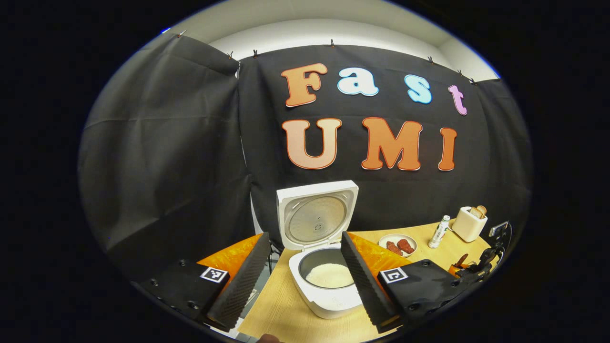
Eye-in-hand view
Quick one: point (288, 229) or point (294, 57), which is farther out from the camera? point (294, 57)
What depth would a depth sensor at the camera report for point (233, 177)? 0.831 m
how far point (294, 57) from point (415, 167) 1.088 m
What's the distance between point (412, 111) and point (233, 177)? 1.148 m
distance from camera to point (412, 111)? 0.653 m
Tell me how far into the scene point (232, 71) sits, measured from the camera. 0.720 m
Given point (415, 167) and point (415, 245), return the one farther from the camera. point (415, 167)
